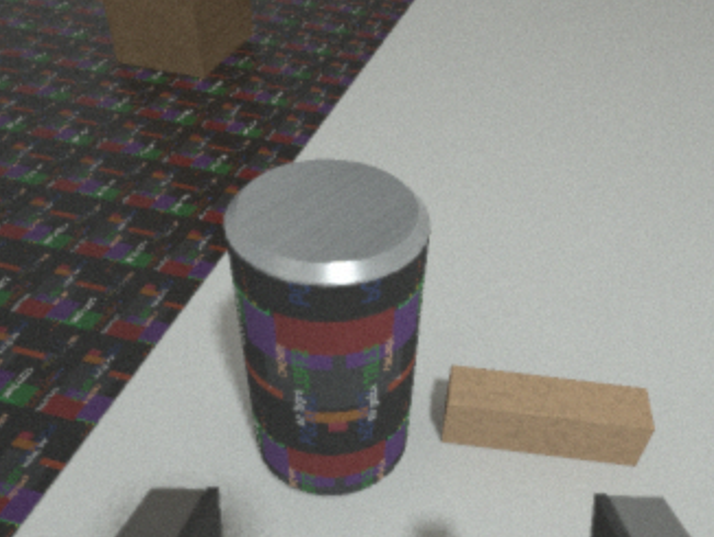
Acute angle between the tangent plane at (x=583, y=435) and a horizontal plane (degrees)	90°
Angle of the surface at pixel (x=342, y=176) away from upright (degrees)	90°
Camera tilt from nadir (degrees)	51°
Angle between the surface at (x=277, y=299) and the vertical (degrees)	0°
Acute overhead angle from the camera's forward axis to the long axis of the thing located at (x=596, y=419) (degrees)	82°
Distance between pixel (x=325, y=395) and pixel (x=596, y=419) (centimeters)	12 centimeters
